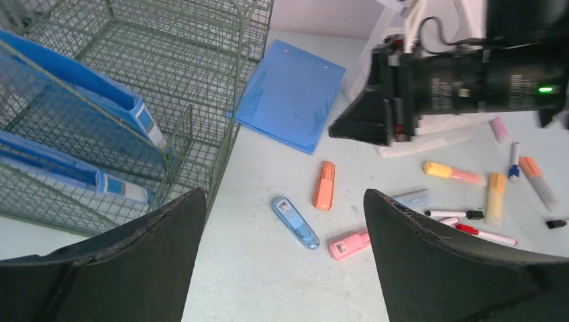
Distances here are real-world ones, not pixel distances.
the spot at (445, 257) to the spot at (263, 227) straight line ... 0.343 m.
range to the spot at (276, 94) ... 0.528 m.
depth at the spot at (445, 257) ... 0.073 m.
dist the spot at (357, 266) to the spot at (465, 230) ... 0.198 m.
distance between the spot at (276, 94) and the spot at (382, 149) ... 0.216 m.
